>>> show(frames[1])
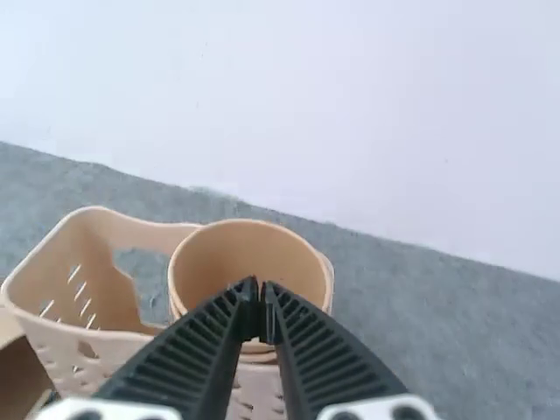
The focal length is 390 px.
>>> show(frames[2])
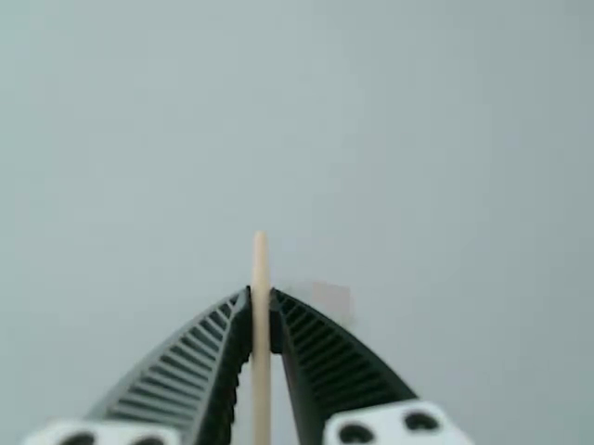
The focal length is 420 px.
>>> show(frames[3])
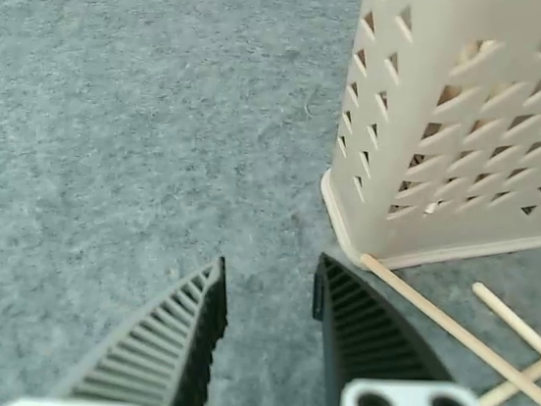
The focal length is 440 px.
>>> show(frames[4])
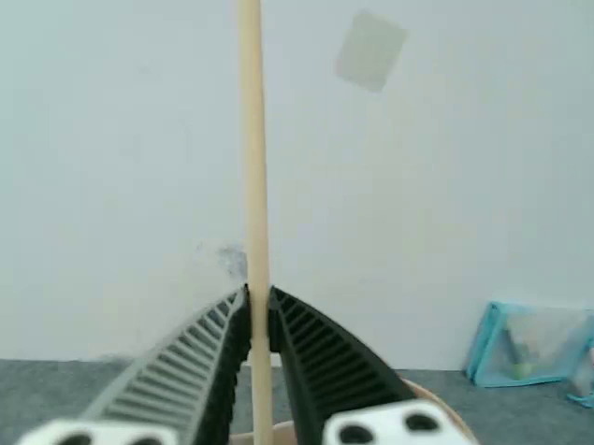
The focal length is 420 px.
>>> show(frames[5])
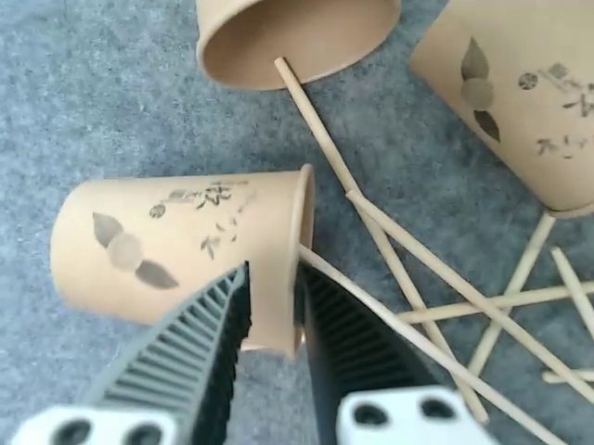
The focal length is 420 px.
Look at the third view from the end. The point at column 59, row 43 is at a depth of 33.6 cm.
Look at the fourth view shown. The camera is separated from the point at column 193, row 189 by 40.0 cm.
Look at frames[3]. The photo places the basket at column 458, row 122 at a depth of 14.7 cm.
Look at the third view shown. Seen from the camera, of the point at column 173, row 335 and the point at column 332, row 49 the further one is the point at column 332, row 49.
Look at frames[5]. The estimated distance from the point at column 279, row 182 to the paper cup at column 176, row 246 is 4.2 cm.
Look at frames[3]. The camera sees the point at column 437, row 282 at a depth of 21.0 cm.
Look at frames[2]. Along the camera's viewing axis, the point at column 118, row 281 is 36.5 cm out.
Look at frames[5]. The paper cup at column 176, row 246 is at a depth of 14.3 cm.
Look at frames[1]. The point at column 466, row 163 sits 44.1 cm from the camera.
